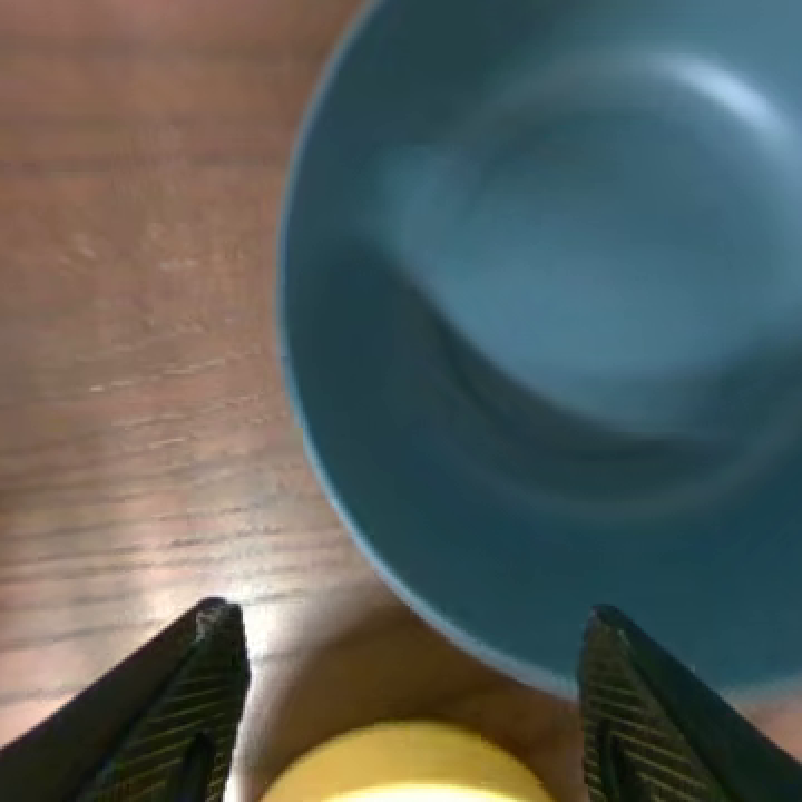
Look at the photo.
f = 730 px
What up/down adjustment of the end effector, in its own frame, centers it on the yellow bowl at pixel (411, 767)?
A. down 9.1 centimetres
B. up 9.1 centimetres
A.
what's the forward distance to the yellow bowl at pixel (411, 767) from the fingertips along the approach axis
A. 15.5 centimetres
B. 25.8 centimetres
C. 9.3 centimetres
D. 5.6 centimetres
D.
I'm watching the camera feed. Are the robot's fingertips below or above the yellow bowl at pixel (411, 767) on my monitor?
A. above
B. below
A.
